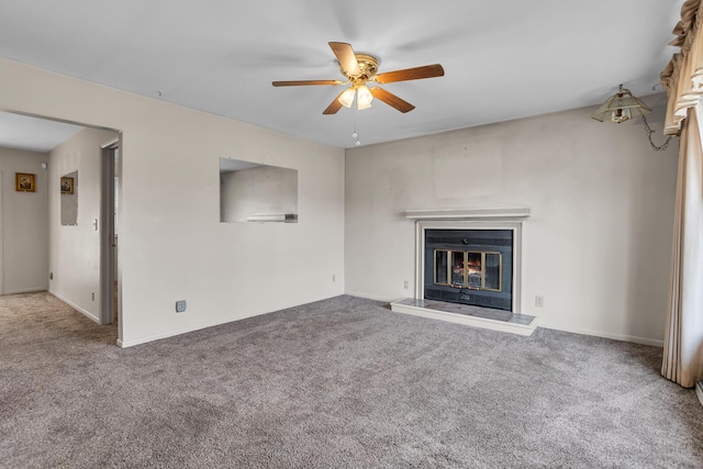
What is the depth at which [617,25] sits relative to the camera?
2.15 metres

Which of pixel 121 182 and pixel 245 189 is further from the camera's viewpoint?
pixel 245 189

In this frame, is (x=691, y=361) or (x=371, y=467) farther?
(x=691, y=361)

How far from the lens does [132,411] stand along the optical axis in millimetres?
2145

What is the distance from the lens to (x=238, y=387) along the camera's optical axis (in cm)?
246

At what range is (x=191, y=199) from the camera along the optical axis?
3732mm

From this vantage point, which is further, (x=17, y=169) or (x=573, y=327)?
(x=17, y=169)

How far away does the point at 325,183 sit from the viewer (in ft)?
17.5

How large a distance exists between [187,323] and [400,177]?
3.28 metres

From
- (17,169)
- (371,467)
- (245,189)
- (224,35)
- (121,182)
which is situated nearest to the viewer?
(371,467)

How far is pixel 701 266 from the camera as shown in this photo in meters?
2.36

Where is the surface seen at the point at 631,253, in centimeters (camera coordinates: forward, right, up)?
(343, 271, -18)

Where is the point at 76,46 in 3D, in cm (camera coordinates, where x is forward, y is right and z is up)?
(243, -189, 129)

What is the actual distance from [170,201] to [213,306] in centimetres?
124

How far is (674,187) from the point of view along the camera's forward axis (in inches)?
126

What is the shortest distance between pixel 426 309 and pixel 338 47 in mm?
3199

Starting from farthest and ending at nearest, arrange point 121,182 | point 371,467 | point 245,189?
point 245,189 > point 121,182 > point 371,467

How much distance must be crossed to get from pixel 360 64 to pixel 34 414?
3043 mm

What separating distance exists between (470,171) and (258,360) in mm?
3275

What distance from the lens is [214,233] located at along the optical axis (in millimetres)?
3945

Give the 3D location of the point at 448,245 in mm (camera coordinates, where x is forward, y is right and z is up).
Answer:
(4621, 1270, -143)

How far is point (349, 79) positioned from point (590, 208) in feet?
9.20

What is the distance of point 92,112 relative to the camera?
10.0 ft
